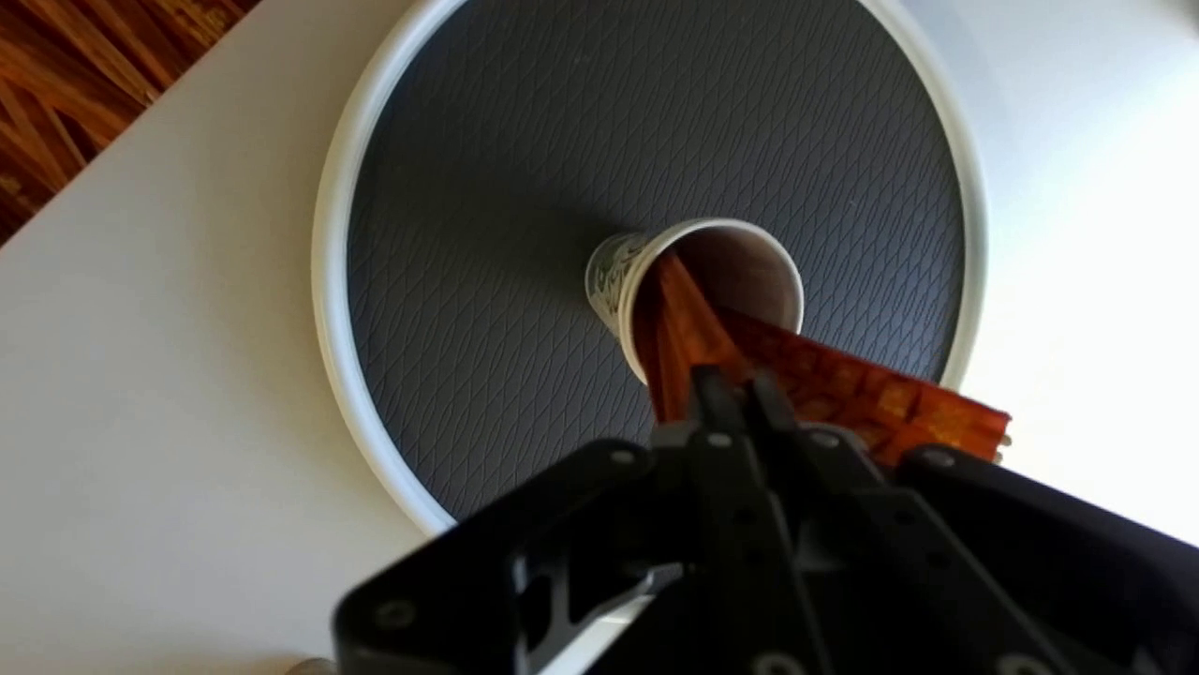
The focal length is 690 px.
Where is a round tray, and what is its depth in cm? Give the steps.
Position in the image: (584, 120)
Opposite edges: (315, 300), (960, 117)
Span in pixels = sqrt((960 - 315)^2 + (300 - 117)^2) = 670 px
True span ≈ 43.3 cm
Distance = focal length * true span / span in pixels = 690 * 43.3 / 670 = 44.6 cm
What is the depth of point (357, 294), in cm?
38.6
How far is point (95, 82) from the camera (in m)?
0.459
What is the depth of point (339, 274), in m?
0.377
